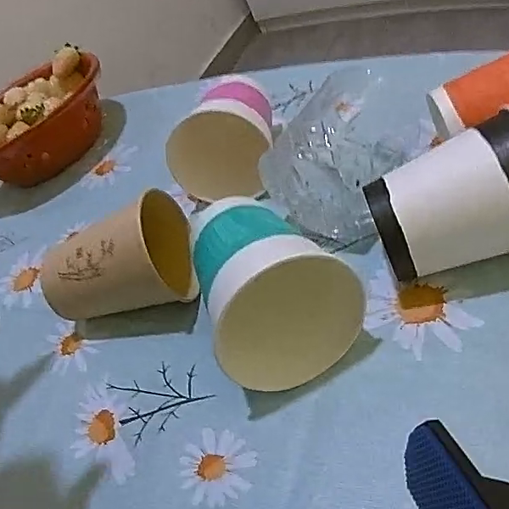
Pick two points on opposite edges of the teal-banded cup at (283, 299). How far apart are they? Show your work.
True size ≈ 9.2 cm
Edges: (261, 205), (304, 383)
Apparent size = sqrt((304 - 261)^2 + (383 - 205)^2) = 183 px
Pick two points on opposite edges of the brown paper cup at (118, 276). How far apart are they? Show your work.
True size ≈ 5.7 cm
Edges: (108, 216), (125, 311)
Apparent size = sqrt((125 - 108)^2 + (311 - 216)^2) = 97 px
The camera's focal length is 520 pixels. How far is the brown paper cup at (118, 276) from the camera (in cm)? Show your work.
Depth = focal length * true size / apparent size = 520 * 5.7 / 97 = 30.6 cm
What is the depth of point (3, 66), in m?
0.850
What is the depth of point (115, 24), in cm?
108.7
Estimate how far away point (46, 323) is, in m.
0.370
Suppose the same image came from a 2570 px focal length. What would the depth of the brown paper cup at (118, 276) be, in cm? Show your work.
Depth = focal length * true size / apparent size = 2570 * 5.7 / 97 = 151.0 cm
